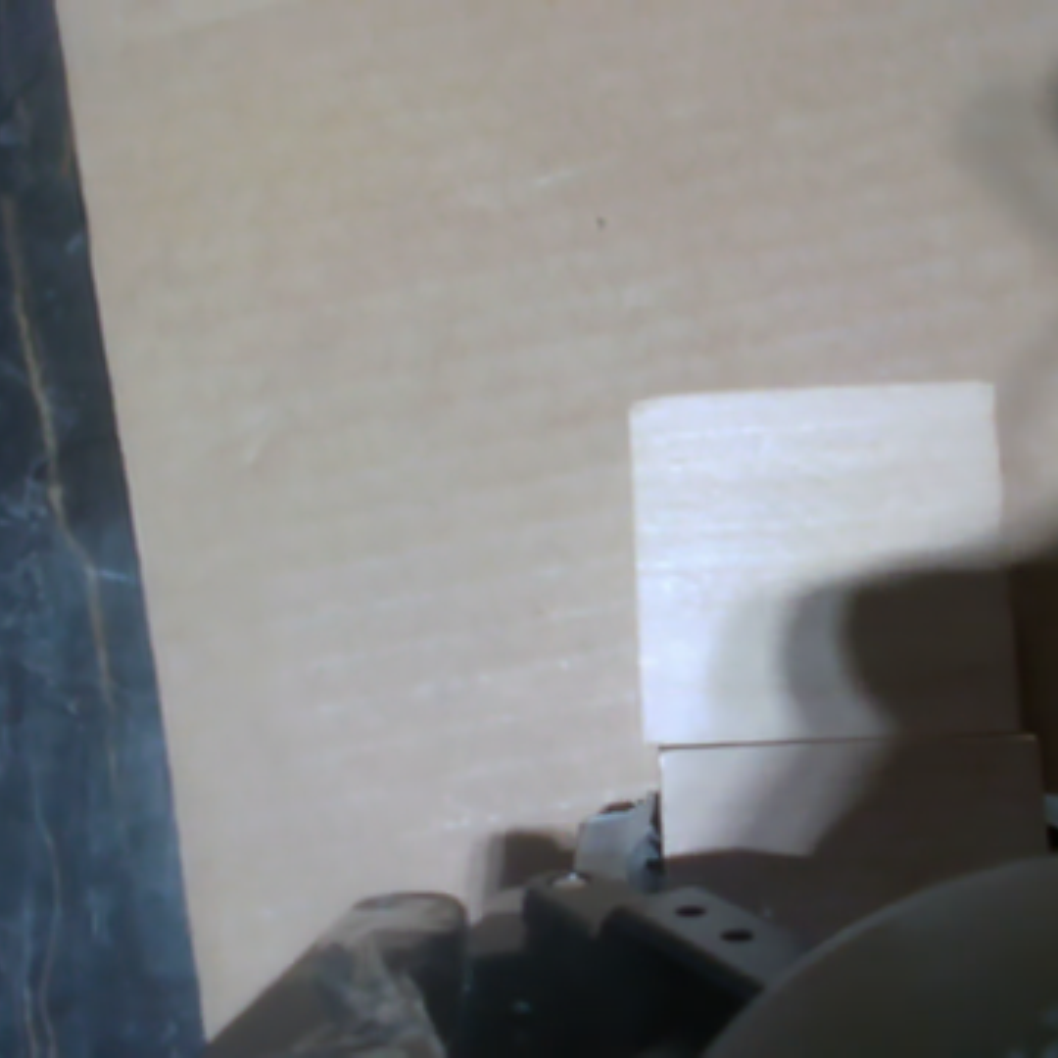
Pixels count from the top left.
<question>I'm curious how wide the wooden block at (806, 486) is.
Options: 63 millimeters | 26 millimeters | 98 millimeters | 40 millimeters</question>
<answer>40 millimeters</answer>
